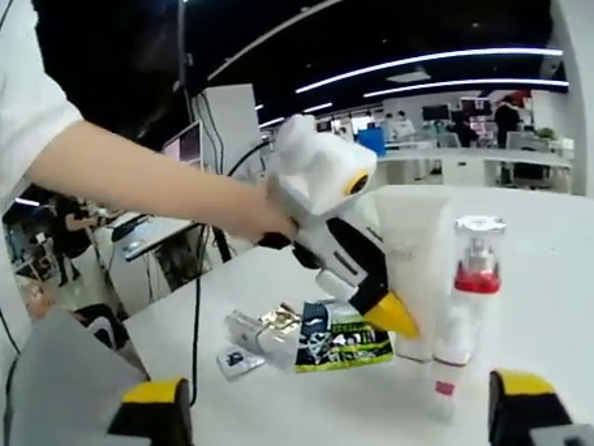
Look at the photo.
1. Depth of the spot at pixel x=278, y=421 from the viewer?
216 millimetres
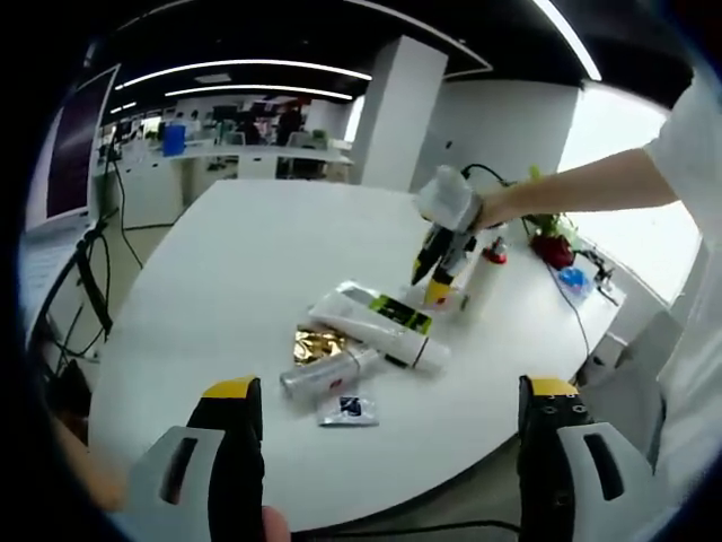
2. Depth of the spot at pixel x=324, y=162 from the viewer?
2946 millimetres
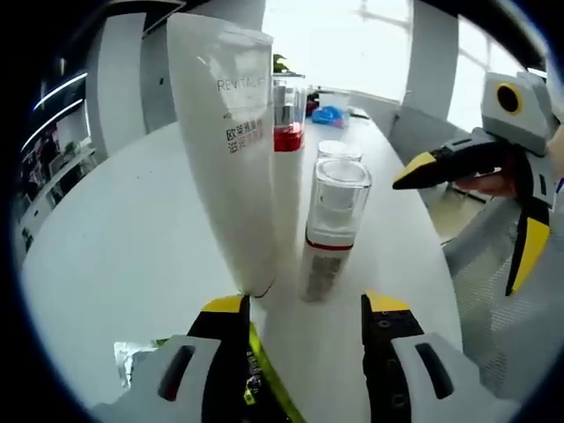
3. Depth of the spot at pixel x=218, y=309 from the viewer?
82 millimetres
